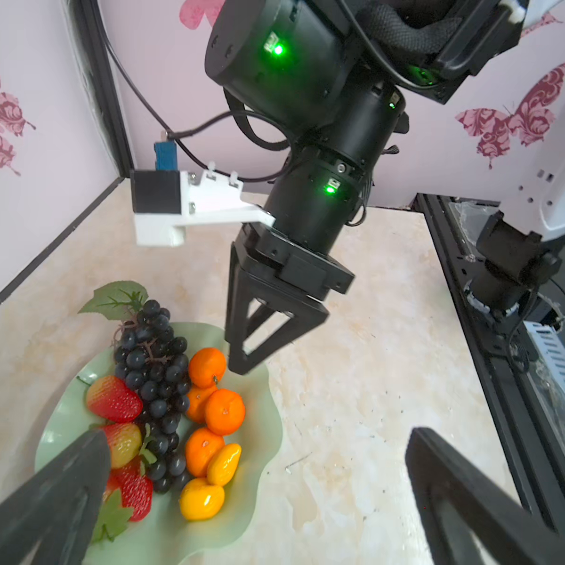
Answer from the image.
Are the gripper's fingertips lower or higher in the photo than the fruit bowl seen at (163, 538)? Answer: Higher.
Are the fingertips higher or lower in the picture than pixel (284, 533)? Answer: Higher.
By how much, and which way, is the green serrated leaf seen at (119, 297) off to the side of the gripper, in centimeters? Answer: Left by 15.1 centimeters.
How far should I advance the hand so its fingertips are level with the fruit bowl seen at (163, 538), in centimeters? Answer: 8.8 centimeters.
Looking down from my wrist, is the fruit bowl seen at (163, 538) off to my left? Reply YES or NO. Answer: YES.
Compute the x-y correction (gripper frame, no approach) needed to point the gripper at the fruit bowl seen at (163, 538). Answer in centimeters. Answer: Left by 7.8 centimeters, then down by 23.5 centimeters.
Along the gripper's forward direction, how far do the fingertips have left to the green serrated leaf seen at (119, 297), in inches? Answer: 9.8 inches.
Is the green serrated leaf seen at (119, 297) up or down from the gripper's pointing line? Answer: Down.
